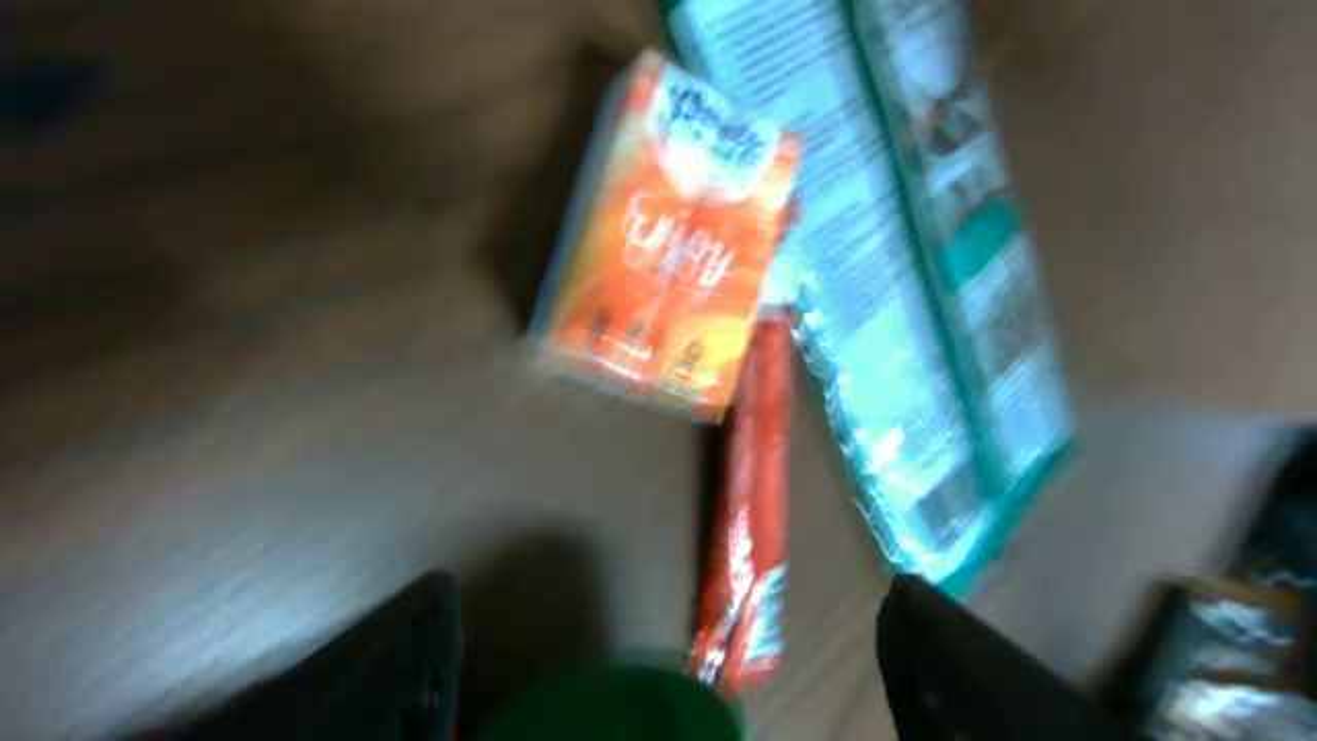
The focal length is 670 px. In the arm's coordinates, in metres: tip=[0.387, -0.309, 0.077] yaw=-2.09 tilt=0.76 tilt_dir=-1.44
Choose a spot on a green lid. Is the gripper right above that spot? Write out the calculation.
Green lid: pixel (638, 702)
Where the gripper would land: (452, 501)
Gap right in the image ≈ 0.035 m
Gap up in the image ≈ -0.048 m
Image right, in the arm's axes = (cos(yaw), sin(yaw)) = (cos(-2.09), sin(-2.09)) = (-0.496, -0.868)
Image up, in the arm's axes = (-sin(yaw), cos(yaw)) = (0.868, -0.496)
Move = gap right × image right + gap up × image up = 0.035 × (-0.496, -0.868) + (-0.048) × (0.868, -0.496) = (-0.059, -0.007) m
New position = tip + move = (0.387, -0.309) + (-0.059, -0.007) = (0.328, -0.316) m
Distance to move = √((-0.059)² + (-0.007)²) = 0.059 m
Lined up (within 0.02 m)? 0.059 ≥ 0.02, so no
